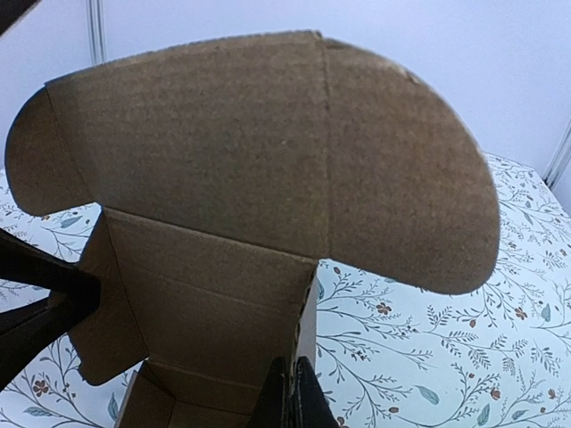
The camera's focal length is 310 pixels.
distance from point column 416, row 319 to the paper box at pixel column 196, row 303 ... 22.7 centimetres
point column 183, row 78 depth ... 6.3 centimetres
front-most of the paper box at pixel column 196, row 303, the broad lid panel at pixel column 214, row 143 ... The broad lid panel
deeper object, point column 76, row 185 vs point column 416, row 319 ... Point column 416, row 319
camera depth of point column 206, row 143 ... 7.5 centimetres
further back: point column 376, row 45 or point column 212, row 175 ... Point column 376, row 45
measured distance point column 206, row 143 to point column 212, row 175 ... 1.0 centimetres
point-to-point distance the broad lid panel at pixel column 214, row 143–point column 376, row 45 ... 58.8 centimetres
